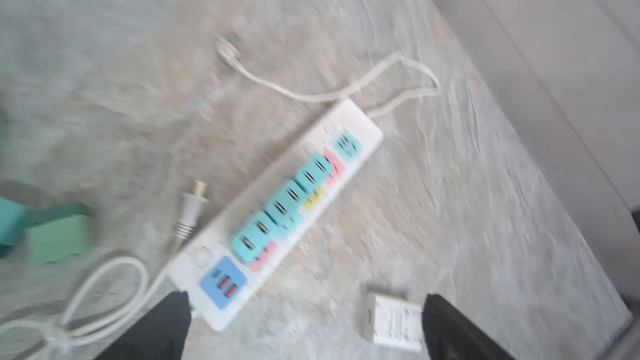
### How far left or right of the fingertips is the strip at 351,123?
58 millimetres to the right

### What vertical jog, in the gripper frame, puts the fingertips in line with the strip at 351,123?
52 millimetres down

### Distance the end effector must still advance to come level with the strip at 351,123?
roughly 284 millimetres

